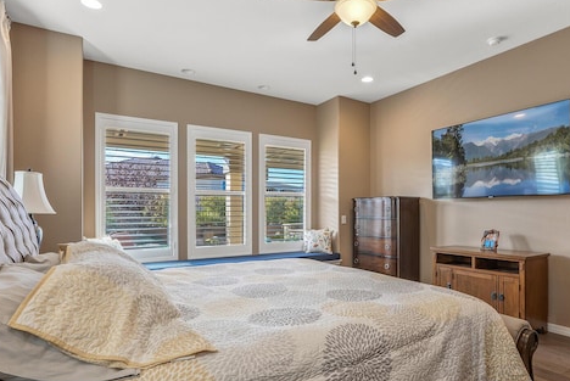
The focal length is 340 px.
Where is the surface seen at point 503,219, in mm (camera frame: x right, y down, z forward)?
(2332, 314, 3442)

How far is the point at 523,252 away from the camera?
311 centimetres

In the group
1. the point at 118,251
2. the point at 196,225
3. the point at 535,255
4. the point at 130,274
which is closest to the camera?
the point at 130,274

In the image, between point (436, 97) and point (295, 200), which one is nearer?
point (436, 97)

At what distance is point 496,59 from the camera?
3.60 metres

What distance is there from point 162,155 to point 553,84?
4.27 m

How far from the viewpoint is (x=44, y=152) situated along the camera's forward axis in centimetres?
336

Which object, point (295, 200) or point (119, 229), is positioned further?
point (295, 200)

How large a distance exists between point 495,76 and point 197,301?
12.5 feet

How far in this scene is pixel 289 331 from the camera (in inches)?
44.5

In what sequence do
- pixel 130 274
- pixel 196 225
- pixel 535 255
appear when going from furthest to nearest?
pixel 196 225 → pixel 535 255 → pixel 130 274

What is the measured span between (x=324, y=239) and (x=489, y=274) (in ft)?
7.39

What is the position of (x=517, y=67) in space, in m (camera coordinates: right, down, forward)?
(2.41, -1.27, 3.41)

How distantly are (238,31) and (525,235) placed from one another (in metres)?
3.44

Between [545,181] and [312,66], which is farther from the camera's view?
[312,66]

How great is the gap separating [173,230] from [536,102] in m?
4.23

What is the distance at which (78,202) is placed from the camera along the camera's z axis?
3.45 meters

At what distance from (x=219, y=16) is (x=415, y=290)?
106 inches

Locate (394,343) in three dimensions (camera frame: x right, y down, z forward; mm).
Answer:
(396, 554, 1180)

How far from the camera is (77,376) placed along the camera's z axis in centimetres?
83

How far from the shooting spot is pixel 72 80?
348cm

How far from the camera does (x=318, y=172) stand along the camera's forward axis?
209 inches

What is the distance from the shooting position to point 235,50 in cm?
367
